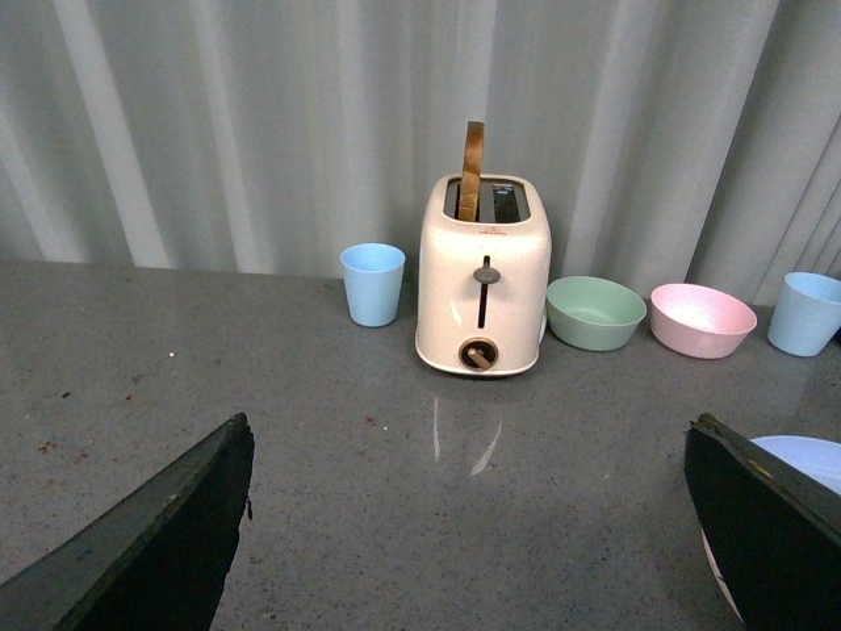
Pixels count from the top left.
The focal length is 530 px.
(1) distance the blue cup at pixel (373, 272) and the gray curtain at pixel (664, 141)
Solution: around 38.3 cm
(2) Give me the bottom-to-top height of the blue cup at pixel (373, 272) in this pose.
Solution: around 8.3 cm
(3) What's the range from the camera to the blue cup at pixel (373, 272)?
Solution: around 60.3 cm
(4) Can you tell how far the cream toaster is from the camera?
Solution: around 47.4 cm
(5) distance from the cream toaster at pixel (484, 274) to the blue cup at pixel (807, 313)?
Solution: around 41.9 cm
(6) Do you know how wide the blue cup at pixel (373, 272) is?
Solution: around 6.7 cm
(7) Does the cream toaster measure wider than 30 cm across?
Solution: no
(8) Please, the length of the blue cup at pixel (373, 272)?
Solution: around 10.8 cm
